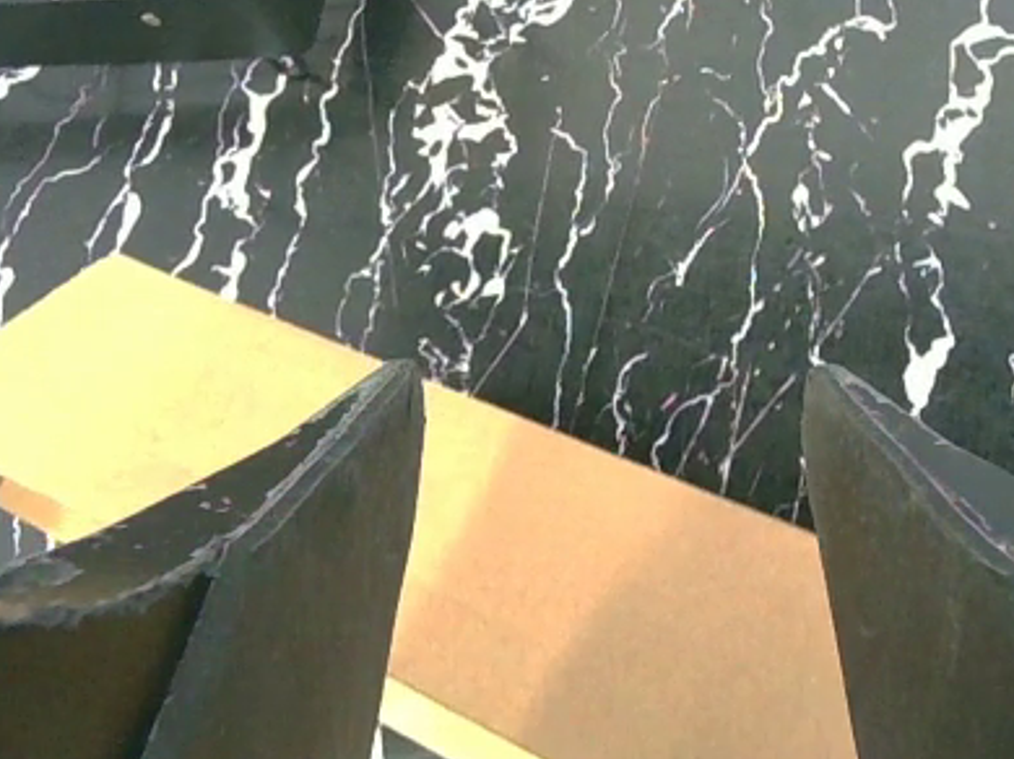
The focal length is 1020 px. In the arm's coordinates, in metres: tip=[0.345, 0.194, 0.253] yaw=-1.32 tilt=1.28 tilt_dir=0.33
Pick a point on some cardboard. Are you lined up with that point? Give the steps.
Cardboard: pixel (614, 643)
Spot straight below the gripper: (790, 560)
Gap right in the image: about -0.011 m
Gap up in the image: about -0.033 m
Image right, in the arm's axes = (cos(yaw), sin(yaw)) = (cos(-1.32), sin(-1.32)) = (0.248, -0.969)
Image up, in the arm's axes = (-sin(yaw), cos(yaw)) = (0.969, 0.248)
Move = gap right * image right + gap up * image up = -0.011 * (0.248, -0.969) + (-0.033) * (0.969, 0.248) = (-0.035, 0.002) m
Target = tip + move = (0.345, 0.194) + (-0.035, 0.002) = (0.310, 0.196) m
Distance to move = sqrt((-0.035)^2 + 0.002^2) = 0.035 m
Lined up (within 0.02 m)? 0.035 >= 0.02, so no
